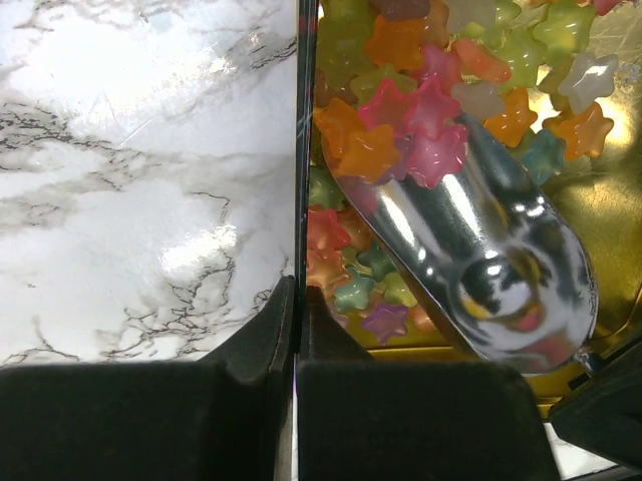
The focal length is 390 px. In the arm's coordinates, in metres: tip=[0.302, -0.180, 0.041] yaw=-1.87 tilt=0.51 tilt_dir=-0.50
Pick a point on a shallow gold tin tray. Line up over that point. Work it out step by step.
Shallow gold tin tray: pixel (596, 192)
Spot straight below the gripper: (303, 274)
Error right in the image ≈ 0.128 m
Error up in the image ≈ 0.031 m
Image right, in the arm's axes = (cos(yaw), sin(yaw)) = (cos(-1.87), sin(-1.87)) = (-0.295, -0.956)
Image up, in the arm's axes = (-sin(yaw), cos(yaw)) = (0.956, -0.295)
Move = error right × image right + error up × image up = 0.128 × (-0.295, -0.956) + 0.031 × (0.956, -0.295) = (-0.008, -0.132) m
New position = tip + move = (0.302, -0.180) + (-0.008, -0.132) = (0.294, -0.312) m
Distance to move = √((-0.008)² + (-0.132)²) = 0.132 m
Already lined up (within 0.02 m)? 0.132 ≥ 0.02, so no
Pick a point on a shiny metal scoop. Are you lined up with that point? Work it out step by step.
Shiny metal scoop: pixel (487, 255)
Spot straight below the gripper: (303, 274)
Error right in the image ≈ 0.062 m
Error up in the image ≈ 0.019 m
Image right, in the arm's axes = (cos(yaw), sin(yaw)) = (cos(-1.87), sin(-1.87)) = (-0.295, -0.956)
Image up, in the arm's axes = (-sin(yaw), cos(yaw)) = (0.956, -0.295)
Move = error right × image right + error up × image up = 0.062 × (-0.295, -0.956) + 0.019 × (0.956, -0.295) = (0.000, -0.065) m
New position = tip + move = (0.302, -0.180) + (0.000, -0.065) = (0.302, -0.245) m
Distance to move = √(0.000² + (-0.065)²) = 0.065 m
Lined up (within 0.02 m)? 0.065 ≥ 0.02, so no
